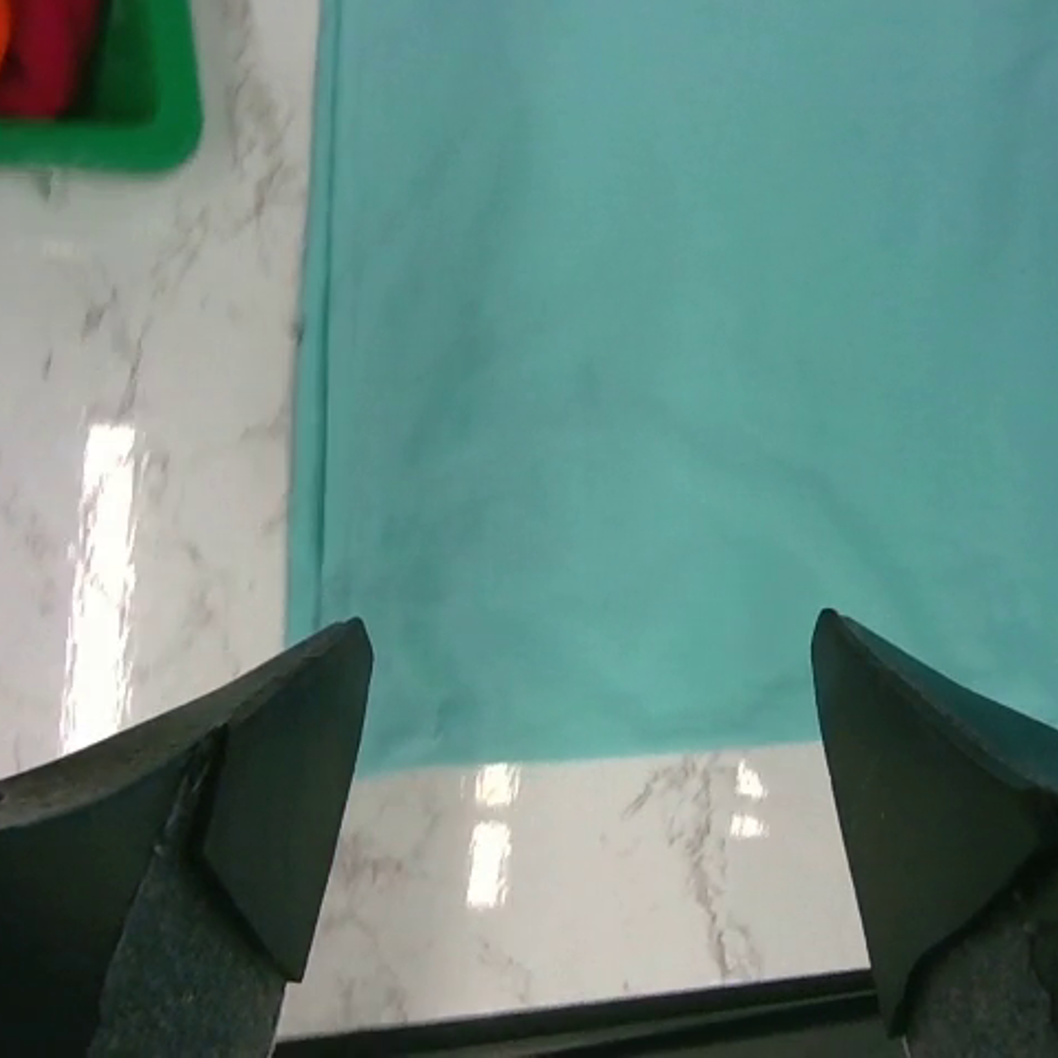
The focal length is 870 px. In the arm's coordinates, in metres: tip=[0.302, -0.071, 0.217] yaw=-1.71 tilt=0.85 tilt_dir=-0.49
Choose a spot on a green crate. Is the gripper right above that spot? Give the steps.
Green crate: at (135, 122)
Spot straight below the gripper: (403, 535)
Gap right in the picture ≈ -0.084 m
Gap up in the picture ≈ 0.130 m
Picture right, in the arm's axes = (cos(yaw), sin(yaw)) = (cos(-1.71), sin(-1.71)) = (-0.139, -0.990)
Picture up, in the arm's axes = (-sin(yaw), cos(yaw)) = (0.990, -0.139)
Move = gap right × picture right + gap up × picture up = -0.084 × (-0.139, -0.990) + 0.130 × (0.990, -0.139) = (0.140, 0.065) m
New position = tip + move = (0.302, -0.071) + (0.140, 0.065) = (0.442, -0.006) m
Length of the move = √(0.140² + 0.065²) = 0.154 m
Lined up (within 0.02 m)? 0.154 ≥ 0.02, so no
